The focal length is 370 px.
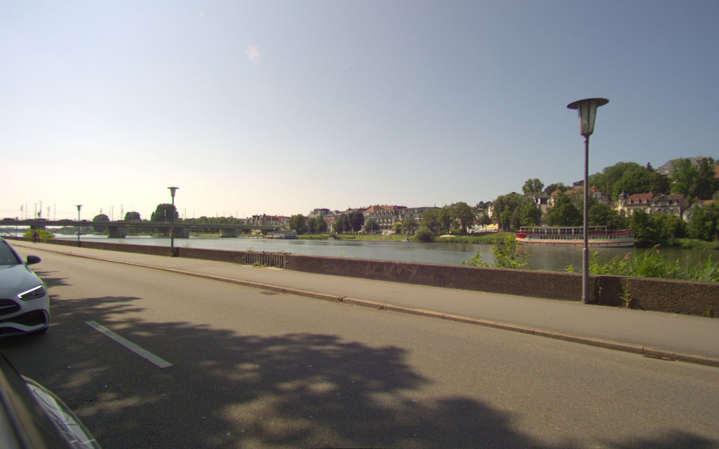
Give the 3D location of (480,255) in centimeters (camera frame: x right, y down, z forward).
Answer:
(388, 96, 1148)

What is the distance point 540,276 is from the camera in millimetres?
8489

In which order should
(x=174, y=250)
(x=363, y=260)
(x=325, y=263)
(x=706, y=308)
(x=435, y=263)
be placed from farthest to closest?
(x=174, y=250) > (x=325, y=263) > (x=363, y=260) > (x=435, y=263) > (x=706, y=308)

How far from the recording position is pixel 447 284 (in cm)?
1004

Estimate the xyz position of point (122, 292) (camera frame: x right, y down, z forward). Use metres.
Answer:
(-5.82, 1.69, 9.41)

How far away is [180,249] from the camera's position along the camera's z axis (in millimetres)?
21123

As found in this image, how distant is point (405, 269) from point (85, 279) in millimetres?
10363

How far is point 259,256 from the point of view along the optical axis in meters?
16.0

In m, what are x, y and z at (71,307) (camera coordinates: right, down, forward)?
(-5.51, 1.60, 7.29)

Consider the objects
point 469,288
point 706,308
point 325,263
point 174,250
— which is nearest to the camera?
point 706,308

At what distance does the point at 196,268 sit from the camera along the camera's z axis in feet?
51.8

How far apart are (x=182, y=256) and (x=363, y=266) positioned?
43.6ft

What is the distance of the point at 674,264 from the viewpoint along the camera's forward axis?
8.35 metres

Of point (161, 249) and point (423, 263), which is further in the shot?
point (161, 249)

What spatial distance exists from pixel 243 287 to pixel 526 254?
8.23 m

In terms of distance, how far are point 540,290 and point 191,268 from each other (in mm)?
13177

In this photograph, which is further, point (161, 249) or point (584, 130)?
point (161, 249)

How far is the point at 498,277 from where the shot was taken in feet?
30.1

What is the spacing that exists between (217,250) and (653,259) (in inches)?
677

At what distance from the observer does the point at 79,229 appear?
36.1m

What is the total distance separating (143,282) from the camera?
1166cm

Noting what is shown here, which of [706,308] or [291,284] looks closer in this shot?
[706,308]

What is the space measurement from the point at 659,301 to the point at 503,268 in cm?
296
